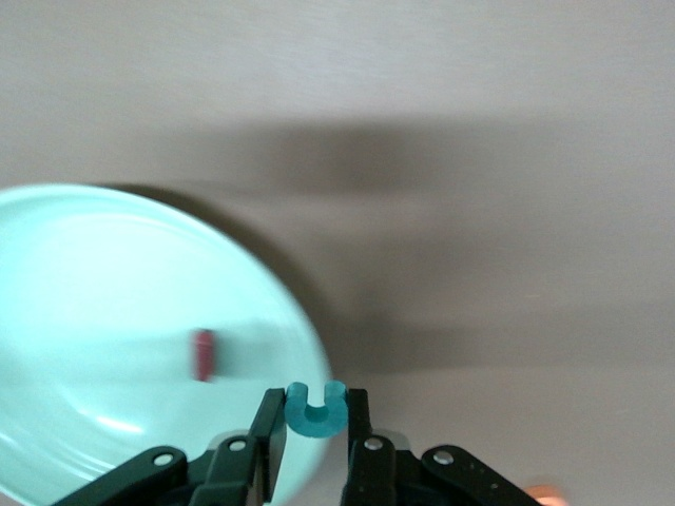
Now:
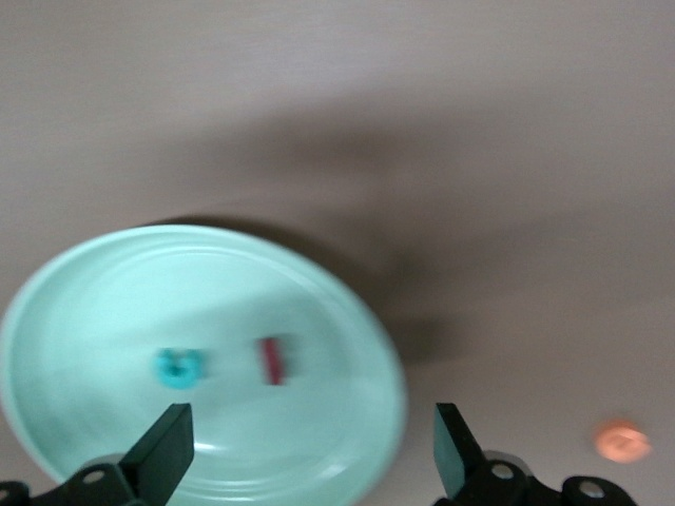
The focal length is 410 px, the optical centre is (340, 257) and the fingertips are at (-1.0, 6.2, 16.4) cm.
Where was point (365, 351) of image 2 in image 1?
[300, 364]
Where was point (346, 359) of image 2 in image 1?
[280, 370]
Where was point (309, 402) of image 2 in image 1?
[233, 404]
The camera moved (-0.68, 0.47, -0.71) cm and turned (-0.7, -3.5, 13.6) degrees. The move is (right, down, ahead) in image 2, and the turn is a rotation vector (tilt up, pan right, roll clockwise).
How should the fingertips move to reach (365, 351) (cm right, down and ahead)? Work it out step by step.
Match in image 1: (300, 364)
Lens distortion: small
Corrected for the turn = (300, 364) rotated by (0.7, 3.5, -13.6) degrees = (351, 362)
Disparity in x = 351 - 365 = -14 px
Pixels from centre = 351 - 340 = 11 px
Depth = (focal length · move right - pixels from centre · move ahead) / disparity = (410 · (-0.68) - 11 · (-0.71)) / (-14) = (-278.8 - (-7.81)) / (-14) = -270.99 / (-14) = 19.4 cm
Right of the camera = (x - centre x) · depth / focal length = (365 - 340) · 19.4 / 410 = 1.2 cm
Down from the camera = (y - centre y) · depth / focal length = (351 - 257) · 19.4 / 410 = 4.4 cm
From the fingertips = (right, down, depth) - fingertips = (1.2, 4.4, 19.4) - (-1.0, 6.2, 16.4) = (2.2, -1.8, 3.0) cm
Would the fingertips close on that exact spot? no
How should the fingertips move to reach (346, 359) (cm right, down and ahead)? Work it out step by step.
Match in image 1: (280, 370)
Lens distortion: small
Corrected for the turn = (280, 370) rotated by (0.7, 3.5, -13.6) degrees = (333, 372)
Disparity in x = 333 - 346 = -13 px
Pixels from centre = 333 - 340 = -7 px
Depth = (focal length · move right - pixels from centre · move ahead) / disparity = (410 · (-0.68) - (-7) · (-0.71)) / (-13) = (-278.8 - 4.97) / (-13) = -283.77 / (-13) = 21.8 cm
Right of the camera = (x - centre x) · depth / focal length = (346 - 340) · 21.8 / 410 = 0.3 cm
Down from the camera = (y - centre y) · depth / focal length = (359 - 257) · 21.8 / 410 = 5.4 cm
From the fingertips = (right, down, depth) - fingertips = (0.3, 5.4, 21.8) - (-1.0, 6.2, 16.4) = (1.3, -0.8, 5.4) cm
Would the fingertips close on that exact spot? no
